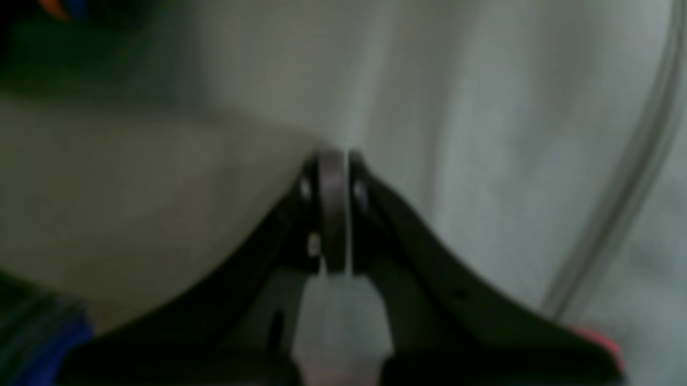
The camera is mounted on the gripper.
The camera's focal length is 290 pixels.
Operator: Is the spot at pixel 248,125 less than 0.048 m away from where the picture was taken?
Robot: No.
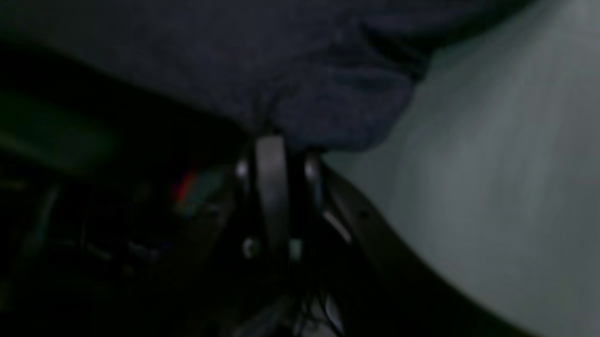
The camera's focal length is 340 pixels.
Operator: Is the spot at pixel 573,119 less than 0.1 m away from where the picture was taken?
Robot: No.
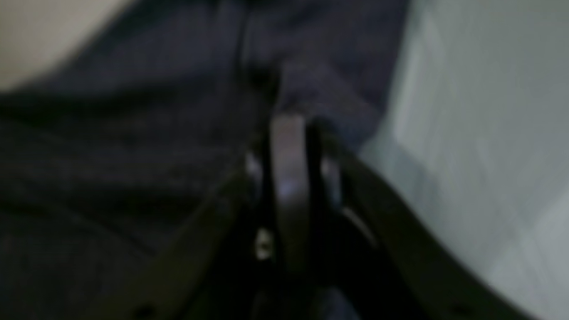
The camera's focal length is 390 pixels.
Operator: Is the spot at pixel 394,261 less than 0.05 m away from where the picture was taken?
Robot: No.
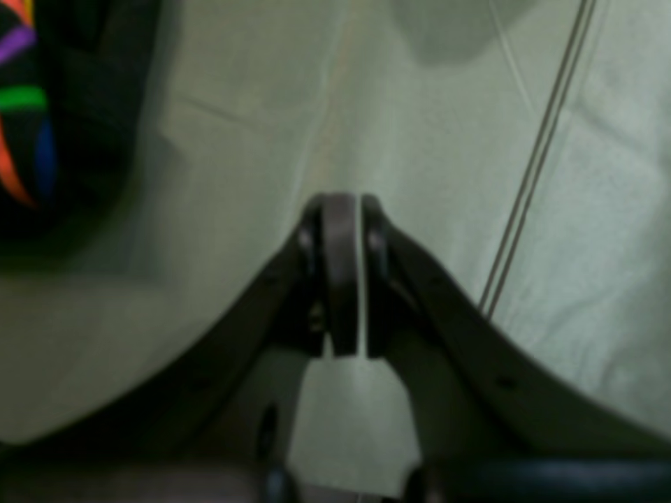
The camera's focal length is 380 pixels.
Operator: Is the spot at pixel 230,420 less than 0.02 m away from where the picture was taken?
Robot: No.
